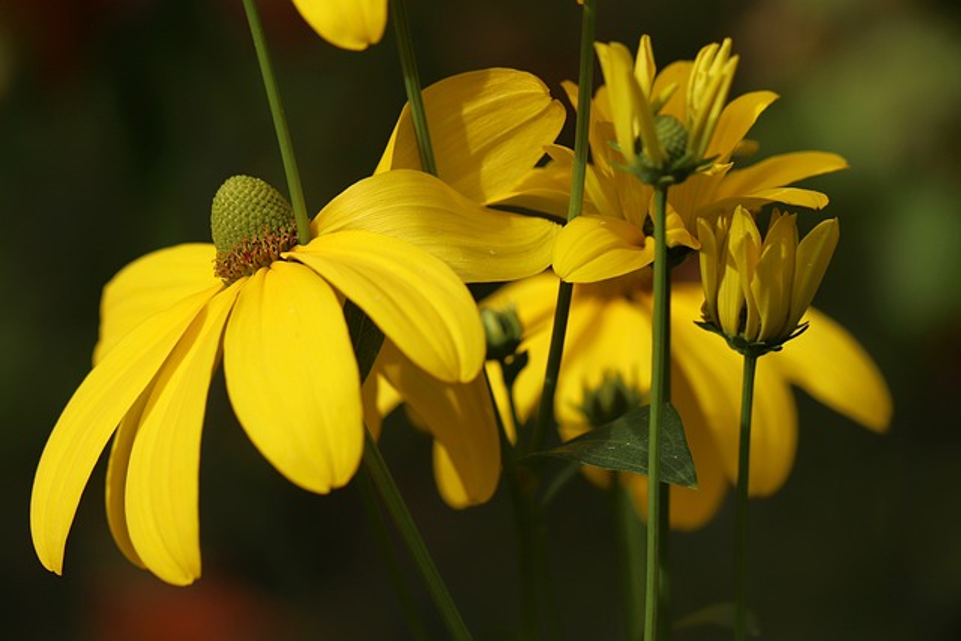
which nearer the drooping yellow petal located at column 173, row 452 or the blurred yellow flower located at column 692, row 382 - the drooping yellow petal
the drooping yellow petal located at column 173, row 452 distance from the yellow flower located at column 266, row 355 - 0.02 metres
the yellow flower located at column 266, row 355 camera range - 0.36 metres
the green leaf located at column 634, row 446 distance from lens - 0.38 metres
sensor-to-green cone-shaped disc floret located at column 250, row 227 distance - 0.40 metres
direct distance the blurred yellow flower located at column 692, row 382–the green leaf located at column 634, row 446 - 0.14 metres
